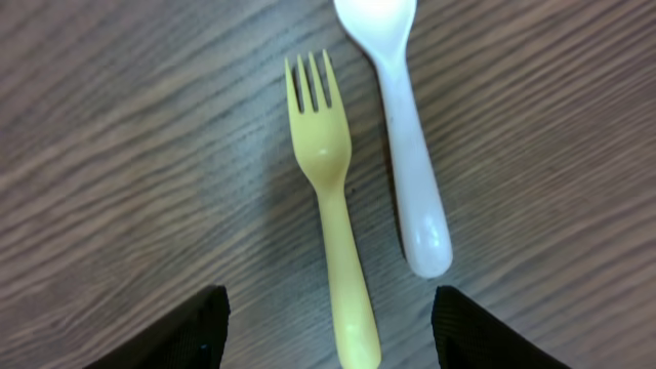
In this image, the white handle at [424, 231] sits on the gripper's right.
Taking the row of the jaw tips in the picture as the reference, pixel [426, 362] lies below it.
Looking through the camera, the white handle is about 15.1 centimetres away.
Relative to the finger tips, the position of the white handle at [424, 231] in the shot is higher.
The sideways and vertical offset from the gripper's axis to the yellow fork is 0.3 centimetres to the left and 3.2 centimetres up.
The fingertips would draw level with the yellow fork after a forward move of 7.3 centimetres.
